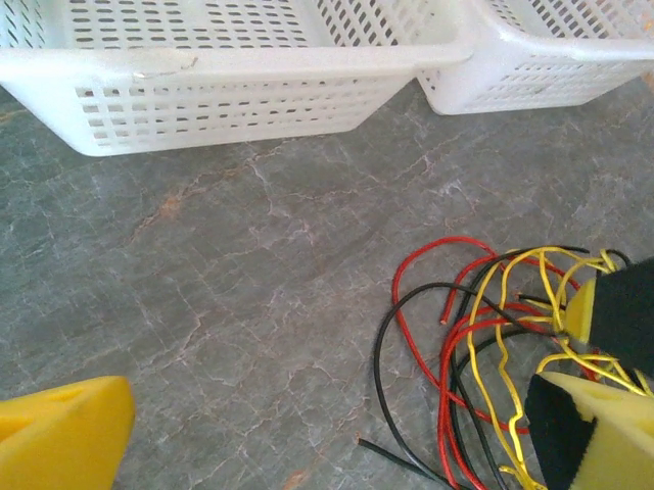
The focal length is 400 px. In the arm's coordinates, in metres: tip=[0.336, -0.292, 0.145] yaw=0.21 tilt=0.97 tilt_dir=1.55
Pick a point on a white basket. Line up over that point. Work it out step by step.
White basket: pixel (546, 53)
Going straight down, the gripper lands at: (248, 427)
Gap right in the image ≈ 0.147 m
Gap up in the image ≈ 0.204 m
Image right, in the arm's axes = (cos(yaw), sin(yaw)) = (cos(0.21), sin(0.21)) = (0.978, 0.208)
Image up, in the arm's axes = (-sin(yaw), cos(yaw)) = (-0.208, 0.978)
Move = gap right × image right + gap up × image up = 0.147 × (0.978, 0.208) + 0.204 × (-0.208, 0.978) = (0.101, 0.230) m
New position = tip + move = (0.336, -0.292) + (0.101, 0.230) = (0.437, -0.062) m
Distance to move = √(0.101² + 0.230²) = 0.251 m
Lined up already (within 0.02 m)? 0.251 ≥ 0.02, so no
